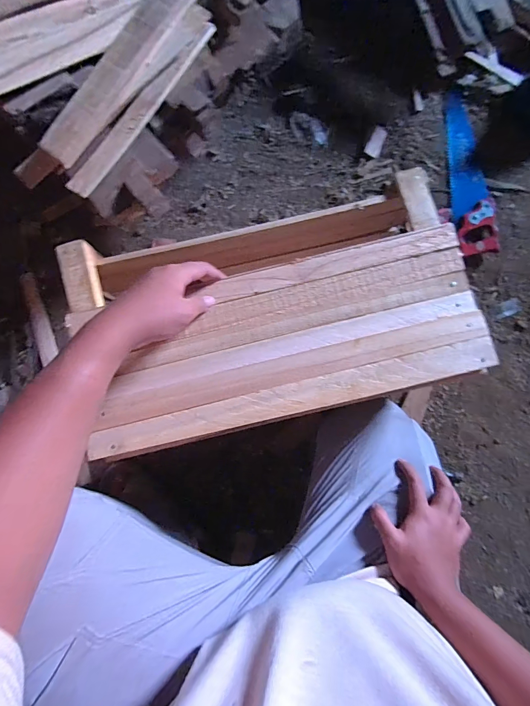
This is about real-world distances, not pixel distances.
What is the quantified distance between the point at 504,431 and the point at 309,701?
713 mm

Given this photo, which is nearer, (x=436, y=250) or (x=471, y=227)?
(x=436, y=250)

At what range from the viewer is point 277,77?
847mm

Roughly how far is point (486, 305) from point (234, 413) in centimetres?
69.0

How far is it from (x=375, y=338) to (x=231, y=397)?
196 mm

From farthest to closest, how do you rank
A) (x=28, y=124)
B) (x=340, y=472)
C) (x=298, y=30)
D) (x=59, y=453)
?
(x=298, y=30), (x=340, y=472), (x=28, y=124), (x=59, y=453)

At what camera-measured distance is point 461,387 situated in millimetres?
772

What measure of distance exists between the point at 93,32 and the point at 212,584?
2.302 feet

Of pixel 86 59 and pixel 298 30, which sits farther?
pixel 298 30

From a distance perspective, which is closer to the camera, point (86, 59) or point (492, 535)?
point (86, 59)

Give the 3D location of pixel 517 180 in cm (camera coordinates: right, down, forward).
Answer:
(60.4, -41.3, 81.3)

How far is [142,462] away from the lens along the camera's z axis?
0.699 meters

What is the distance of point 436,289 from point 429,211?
11.9cm

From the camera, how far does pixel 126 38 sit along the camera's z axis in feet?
1.439

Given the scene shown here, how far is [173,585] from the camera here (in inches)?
15.00

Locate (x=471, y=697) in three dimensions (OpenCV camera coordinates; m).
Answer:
(0.149, 0.249, 0.244)

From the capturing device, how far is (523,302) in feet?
2.571

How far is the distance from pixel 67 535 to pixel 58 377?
16.4 cm

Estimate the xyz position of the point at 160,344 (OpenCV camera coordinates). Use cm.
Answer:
(-13.4, -1.1, 43.3)

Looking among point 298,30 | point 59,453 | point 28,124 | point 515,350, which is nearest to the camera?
point 59,453

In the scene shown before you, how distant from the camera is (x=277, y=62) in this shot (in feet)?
2.344

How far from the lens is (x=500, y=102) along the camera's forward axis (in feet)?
2.647

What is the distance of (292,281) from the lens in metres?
0.449
